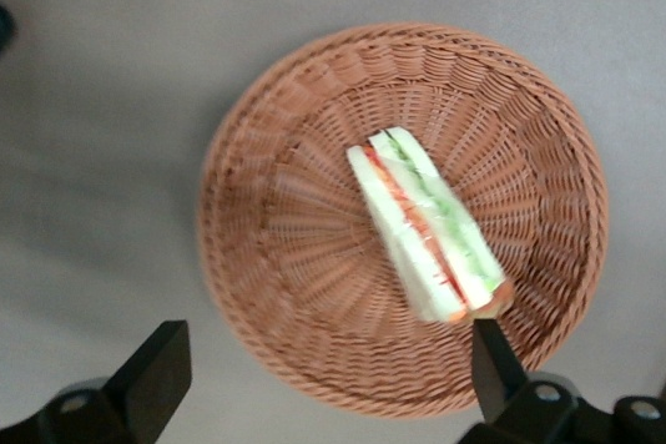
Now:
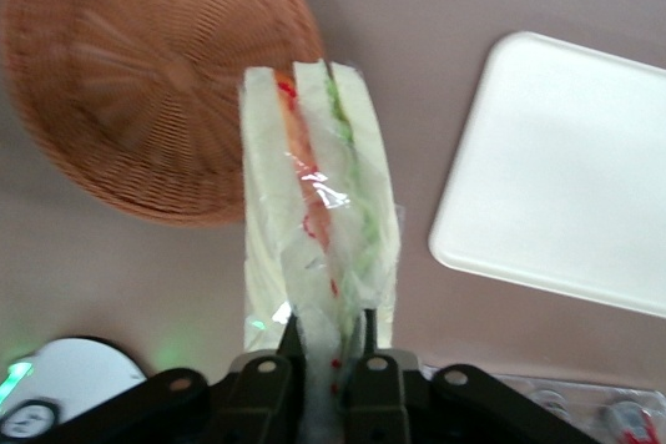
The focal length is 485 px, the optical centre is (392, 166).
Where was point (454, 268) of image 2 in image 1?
out of view
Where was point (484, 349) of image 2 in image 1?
out of view
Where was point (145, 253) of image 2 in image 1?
[285, 434]
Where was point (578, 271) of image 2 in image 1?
out of view
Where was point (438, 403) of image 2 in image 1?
on the gripper
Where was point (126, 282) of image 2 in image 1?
out of view
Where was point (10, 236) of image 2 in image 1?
hidden
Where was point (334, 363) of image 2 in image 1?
moved
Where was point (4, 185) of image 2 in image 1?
[126, 336]
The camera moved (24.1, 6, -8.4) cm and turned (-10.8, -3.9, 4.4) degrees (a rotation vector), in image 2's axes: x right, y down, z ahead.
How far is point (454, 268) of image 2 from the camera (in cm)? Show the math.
In image 1: out of view, so can't triangulate
Estimated depth ≈ 56.2 cm
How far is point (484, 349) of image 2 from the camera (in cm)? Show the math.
In image 1: out of view, so can't triangulate
Estimated depth ≈ 60.6 cm
